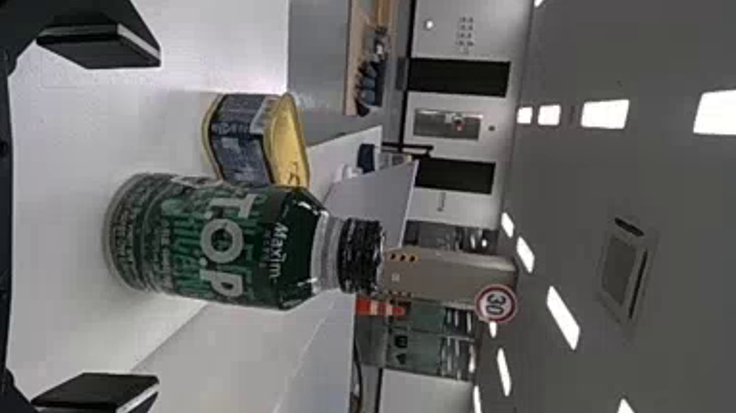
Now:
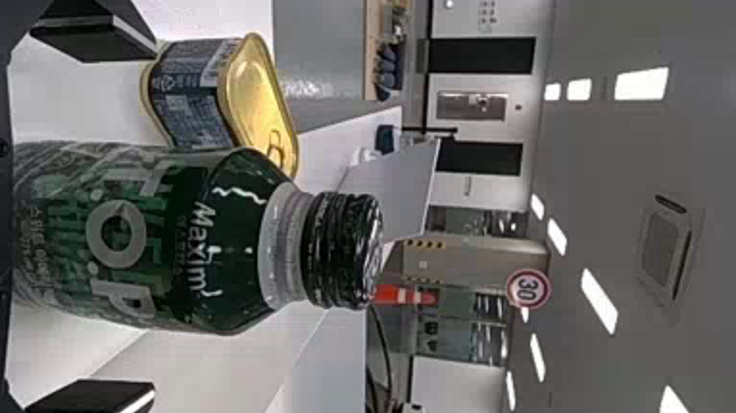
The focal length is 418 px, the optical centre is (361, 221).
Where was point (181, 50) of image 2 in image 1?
[232, 102]
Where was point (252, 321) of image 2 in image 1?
[300, 301]
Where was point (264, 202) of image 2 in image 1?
[315, 224]
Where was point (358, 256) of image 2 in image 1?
[374, 261]
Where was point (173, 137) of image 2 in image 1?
[221, 165]
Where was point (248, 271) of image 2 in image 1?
[306, 267]
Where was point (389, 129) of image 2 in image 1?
[370, 148]
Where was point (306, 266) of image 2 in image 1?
[341, 265]
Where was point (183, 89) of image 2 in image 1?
[236, 134]
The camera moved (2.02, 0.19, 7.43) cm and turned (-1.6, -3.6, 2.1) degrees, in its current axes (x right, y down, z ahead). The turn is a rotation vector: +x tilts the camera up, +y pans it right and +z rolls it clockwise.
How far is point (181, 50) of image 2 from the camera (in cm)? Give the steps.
Same point in image 1: (232, 102)
Lens distortion: small
With the camera's turn undone = (232, 102) rotated by (1.6, 3.6, -2.1) degrees = (255, 96)
Parallax in x = 255 - 181 = 74 px
Pixels from centre = 255 - 361 = -106 px
Depth = (focal length · move right - pixels from centre · move ahead) / parallax = (418 · 2.02 - (-106) · 7.43) / 74 = (844.36 - (-787.58)) / 74 = 1631.94 / 74 = 22.1 cm
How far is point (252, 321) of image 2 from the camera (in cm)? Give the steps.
Same point in image 1: (300, 301)
Lens distortion: small
With the camera's turn undone = (300, 301) rotated by (1.6, 3.6, -2.1) degrees = (330, 290)
Parallax in x = 330 - 252 = 78 px
Pixels from centre = 330 - 361 = -31 px
Depth = (focal length · move right - pixels from centre · move ahead) / parallax = (418 · 2.02 - (-31) · 7.43) / 78 = (844.36 - (-230.33)) / 78 = 1074.69 / 78 = 13.8 cm
